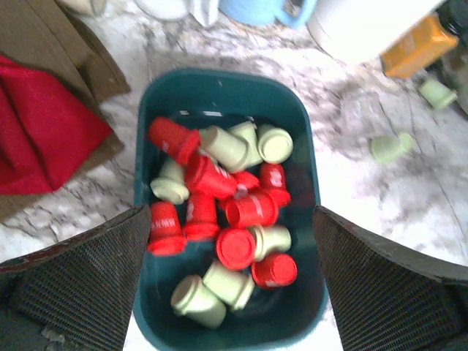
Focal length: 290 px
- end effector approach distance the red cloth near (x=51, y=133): 11.1 centimeters.
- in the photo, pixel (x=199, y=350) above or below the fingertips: Below.
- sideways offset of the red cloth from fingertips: 15.7 centimeters left.
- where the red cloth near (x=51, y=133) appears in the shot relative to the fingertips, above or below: Above.
